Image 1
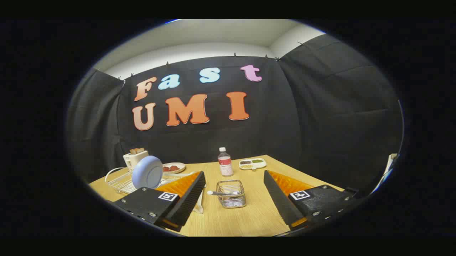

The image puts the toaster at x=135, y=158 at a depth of 55.5 cm.
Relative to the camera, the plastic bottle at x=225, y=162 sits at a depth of 52.0 cm.
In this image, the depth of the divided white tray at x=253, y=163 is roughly 65.8 cm.
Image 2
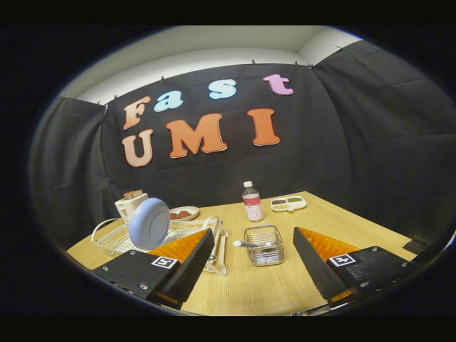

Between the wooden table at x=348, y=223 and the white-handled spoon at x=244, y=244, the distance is 34.0 cm.
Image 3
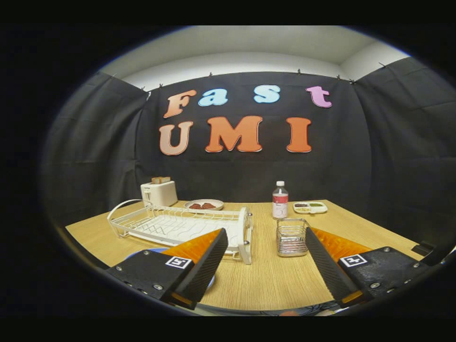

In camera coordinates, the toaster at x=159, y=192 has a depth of 73.0 cm.
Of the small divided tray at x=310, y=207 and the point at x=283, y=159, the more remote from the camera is the point at x=283, y=159.
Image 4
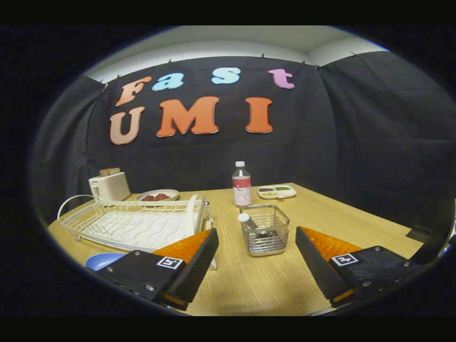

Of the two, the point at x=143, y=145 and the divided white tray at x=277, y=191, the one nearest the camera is the divided white tray at x=277, y=191.
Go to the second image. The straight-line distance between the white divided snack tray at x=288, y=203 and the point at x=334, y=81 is 99.9 cm.
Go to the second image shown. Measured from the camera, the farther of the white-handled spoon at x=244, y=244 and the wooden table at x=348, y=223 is the wooden table.
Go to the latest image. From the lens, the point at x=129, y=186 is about 79.9 cm away.
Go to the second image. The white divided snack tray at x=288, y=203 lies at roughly 62.2 cm from the camera.
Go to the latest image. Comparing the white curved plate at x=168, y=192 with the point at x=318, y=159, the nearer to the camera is the white curved plate at x=168, y=192.
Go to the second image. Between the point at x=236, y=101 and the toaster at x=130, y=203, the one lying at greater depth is the point at x=236, y=101.
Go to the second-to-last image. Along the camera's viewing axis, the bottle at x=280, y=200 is 54.0 cm out.
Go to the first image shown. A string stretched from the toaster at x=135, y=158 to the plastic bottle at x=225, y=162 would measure 59.9 cm.
